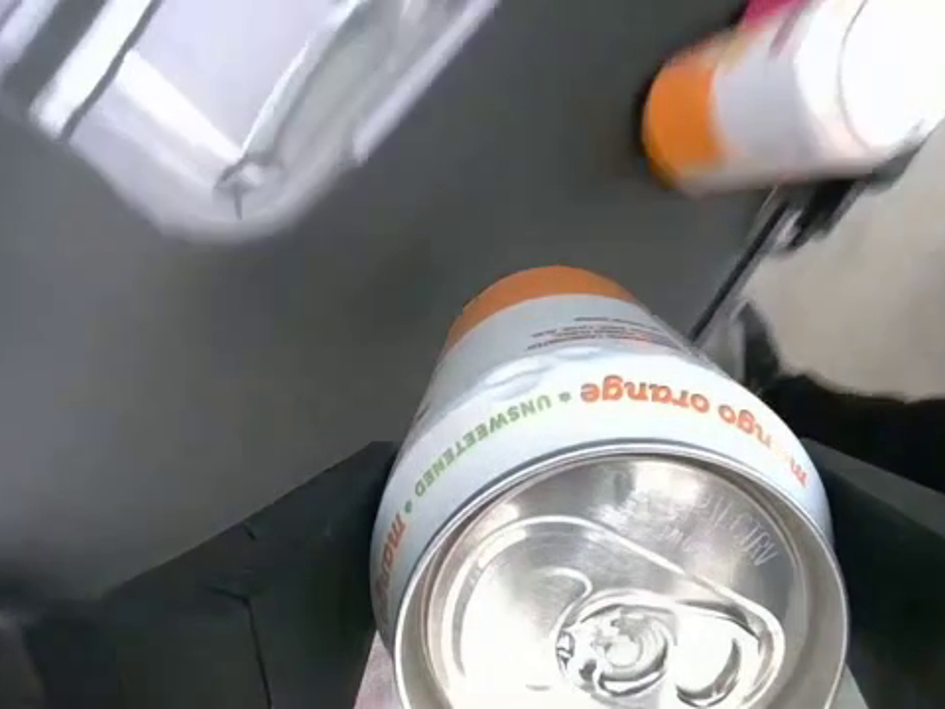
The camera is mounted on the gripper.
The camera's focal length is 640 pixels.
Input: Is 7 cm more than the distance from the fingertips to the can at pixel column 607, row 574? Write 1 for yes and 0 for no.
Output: 1
